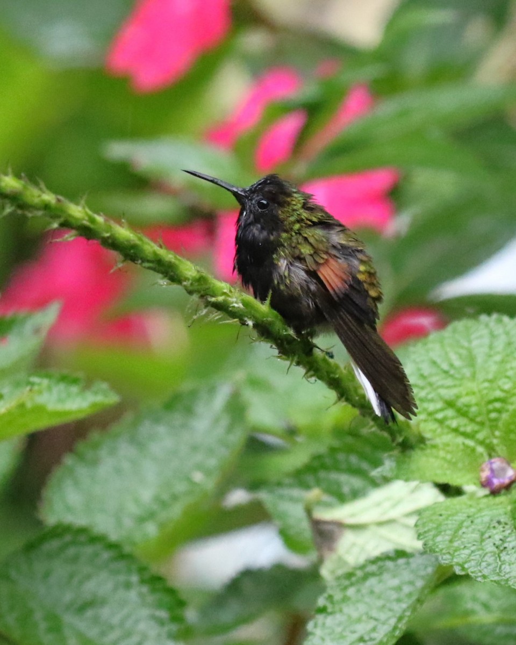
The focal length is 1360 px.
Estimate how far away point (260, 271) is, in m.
0.32
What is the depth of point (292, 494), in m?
0.30
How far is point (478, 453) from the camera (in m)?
0.27
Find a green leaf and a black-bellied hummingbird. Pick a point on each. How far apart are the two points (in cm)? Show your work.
Green leaf: pixel (148, 465), depth ≈ 32.8 cm
Black-bellied hummingbird: pixel (316, 280), depth ≈ 30.1 cm
Gap in the image plane ≈ 5.9 cm
Depth gap = 32.8 - 30.1 = 2.7 cm
Distance = sqrt(gap in the image plane^2 + depth gap^2) = sqrt(5.9^2 + 2.7^2) = 6.5 cm
